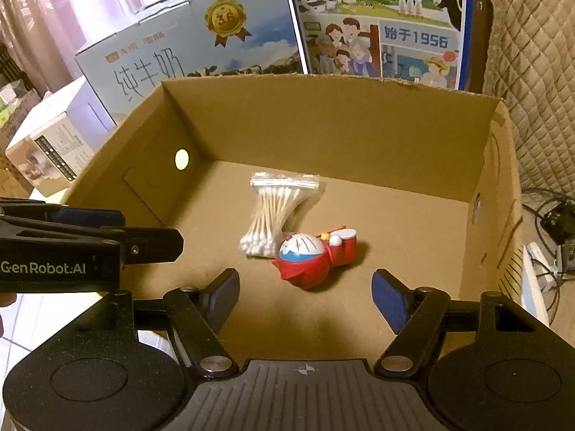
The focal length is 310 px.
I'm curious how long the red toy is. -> About 6.9 cm, I think.
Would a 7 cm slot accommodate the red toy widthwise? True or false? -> True
